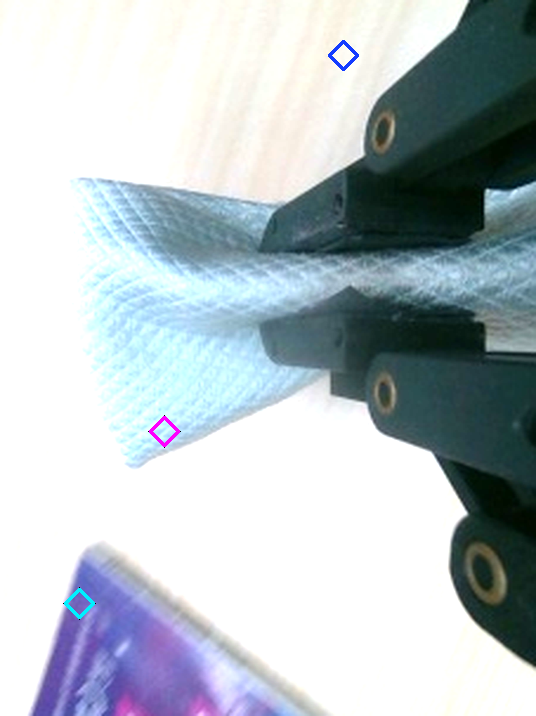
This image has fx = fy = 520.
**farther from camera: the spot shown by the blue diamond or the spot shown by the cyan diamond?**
The spot shown by the cyan diamond

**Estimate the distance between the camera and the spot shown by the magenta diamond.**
Around 10.6 centimetres

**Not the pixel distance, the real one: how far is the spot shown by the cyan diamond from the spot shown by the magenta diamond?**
Around 15.6 centimetres

